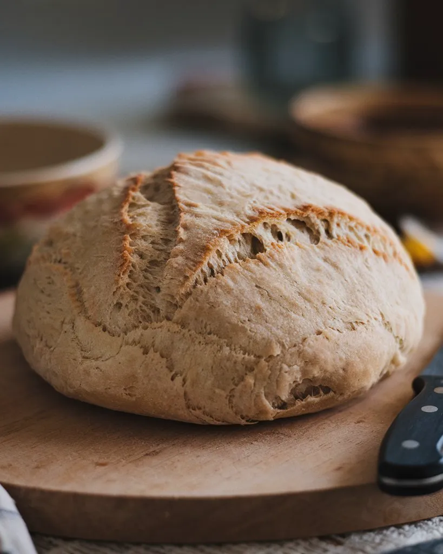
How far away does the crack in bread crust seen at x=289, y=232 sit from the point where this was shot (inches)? I'd estimate 22.8 inches.
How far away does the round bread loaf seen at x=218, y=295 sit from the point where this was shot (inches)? I'd estimate 21.5 inches.
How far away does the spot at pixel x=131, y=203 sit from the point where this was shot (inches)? I'd estimate 23.8 inches.
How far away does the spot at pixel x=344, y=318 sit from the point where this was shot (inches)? I'd estimate 21.9 inches.
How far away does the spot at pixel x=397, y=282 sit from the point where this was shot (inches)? I'd estimate 23.4 inches.
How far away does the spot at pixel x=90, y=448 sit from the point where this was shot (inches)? I'd estimate 21.2 inches.
